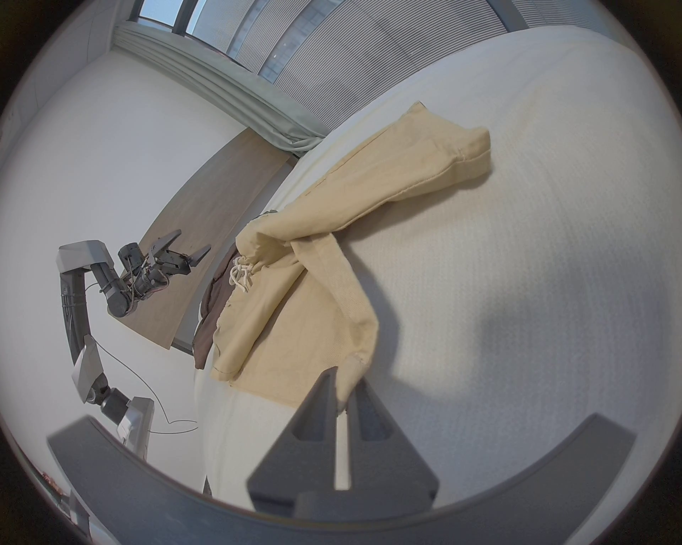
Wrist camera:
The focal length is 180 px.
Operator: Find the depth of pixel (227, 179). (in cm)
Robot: 91.5 cm
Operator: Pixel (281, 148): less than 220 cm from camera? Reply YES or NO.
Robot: YES
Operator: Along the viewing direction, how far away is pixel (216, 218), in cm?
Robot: 87.0 cm
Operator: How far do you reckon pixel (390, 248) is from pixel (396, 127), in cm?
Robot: 19.5 cm
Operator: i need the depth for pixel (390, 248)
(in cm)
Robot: 14.2 cm
